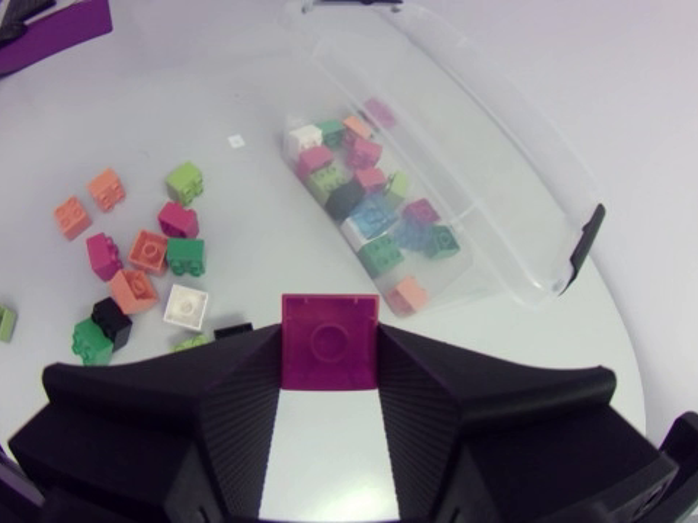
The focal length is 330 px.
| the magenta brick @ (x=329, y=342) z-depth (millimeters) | 101 |
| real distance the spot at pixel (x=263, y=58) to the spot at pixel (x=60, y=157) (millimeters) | 322 |
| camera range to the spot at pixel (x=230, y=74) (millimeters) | 384 |
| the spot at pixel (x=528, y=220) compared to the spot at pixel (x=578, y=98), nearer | spot at pixel (x=528, y=220) |
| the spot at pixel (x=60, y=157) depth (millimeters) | 259 |
